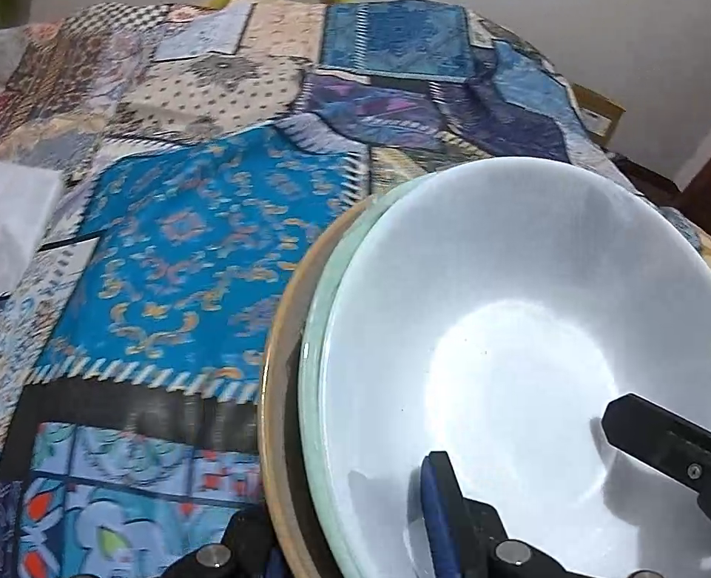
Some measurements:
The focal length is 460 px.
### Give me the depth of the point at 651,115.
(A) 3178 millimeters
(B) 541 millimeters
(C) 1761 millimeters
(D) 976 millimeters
C

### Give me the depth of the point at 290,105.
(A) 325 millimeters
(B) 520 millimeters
B

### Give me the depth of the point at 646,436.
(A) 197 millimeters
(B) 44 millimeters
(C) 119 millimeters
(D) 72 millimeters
C

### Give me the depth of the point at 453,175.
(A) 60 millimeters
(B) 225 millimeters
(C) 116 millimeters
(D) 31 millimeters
C

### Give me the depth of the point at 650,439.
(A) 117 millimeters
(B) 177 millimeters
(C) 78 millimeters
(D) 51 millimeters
A

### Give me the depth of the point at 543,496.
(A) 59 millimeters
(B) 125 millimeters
B

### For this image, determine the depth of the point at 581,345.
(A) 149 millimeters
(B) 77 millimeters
A

